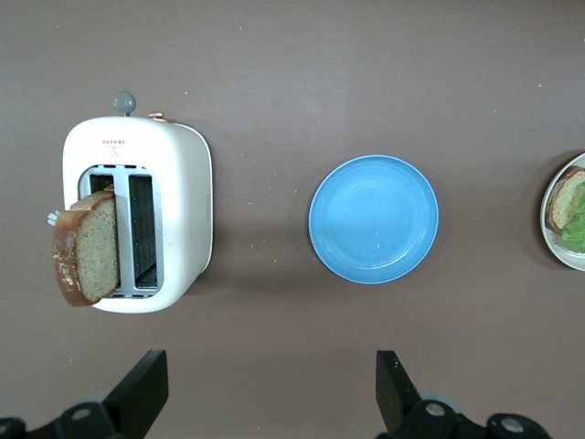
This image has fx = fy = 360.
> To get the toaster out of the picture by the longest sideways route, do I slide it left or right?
right
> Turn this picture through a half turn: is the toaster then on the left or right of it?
right
